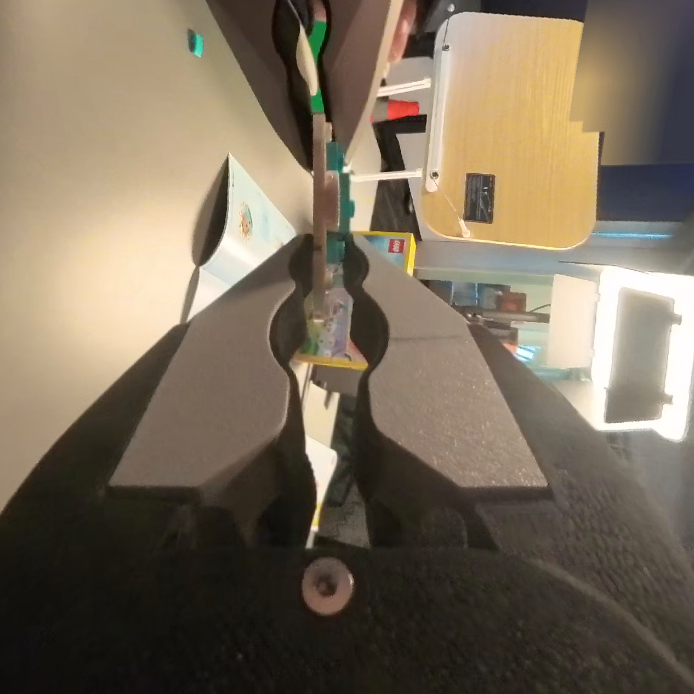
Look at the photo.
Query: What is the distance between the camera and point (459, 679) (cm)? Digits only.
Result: 4.9
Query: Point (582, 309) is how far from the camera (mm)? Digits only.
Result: 821
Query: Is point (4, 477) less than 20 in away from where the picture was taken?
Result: Yep.
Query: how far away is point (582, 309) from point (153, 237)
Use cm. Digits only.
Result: 75.9
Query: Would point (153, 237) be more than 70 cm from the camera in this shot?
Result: Nope.
